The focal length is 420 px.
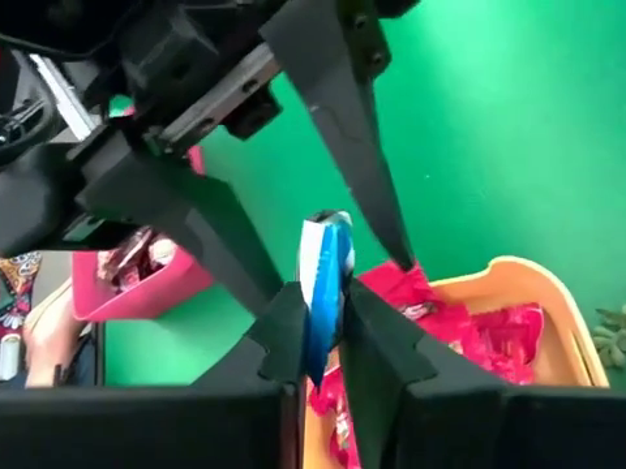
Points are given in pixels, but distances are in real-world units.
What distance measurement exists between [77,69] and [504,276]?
20.6cm

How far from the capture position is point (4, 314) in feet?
6.526

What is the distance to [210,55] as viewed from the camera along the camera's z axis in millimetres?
128

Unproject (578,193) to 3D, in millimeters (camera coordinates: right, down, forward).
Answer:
(150, -23, 252)

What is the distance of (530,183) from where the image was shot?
0.266 metres

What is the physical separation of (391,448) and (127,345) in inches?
15.29

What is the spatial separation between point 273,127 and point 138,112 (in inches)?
10.15

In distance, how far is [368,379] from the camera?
7.8 cm

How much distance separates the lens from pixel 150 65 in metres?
0.122

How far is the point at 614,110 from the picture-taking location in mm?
256

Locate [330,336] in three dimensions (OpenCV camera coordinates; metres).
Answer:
(0.003, 0.020, 0.084)

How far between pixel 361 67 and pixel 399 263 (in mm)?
63

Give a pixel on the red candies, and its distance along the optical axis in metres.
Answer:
(476, 331), 0.235 metres

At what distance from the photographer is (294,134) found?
0.369 m

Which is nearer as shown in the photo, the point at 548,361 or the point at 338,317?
the point at 338,317

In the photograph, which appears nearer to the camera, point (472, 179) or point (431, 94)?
point (472, 179)

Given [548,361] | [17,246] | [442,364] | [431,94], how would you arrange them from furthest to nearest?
[431,94], [548,361], [17,246], [442,364]

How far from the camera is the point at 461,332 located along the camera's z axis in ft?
0.763
